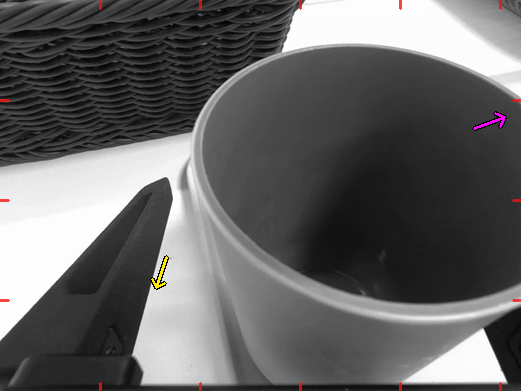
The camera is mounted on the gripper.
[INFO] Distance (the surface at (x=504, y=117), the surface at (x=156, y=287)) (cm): 15.1
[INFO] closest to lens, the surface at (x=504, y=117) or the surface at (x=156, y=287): surface at (x=504, y=117)
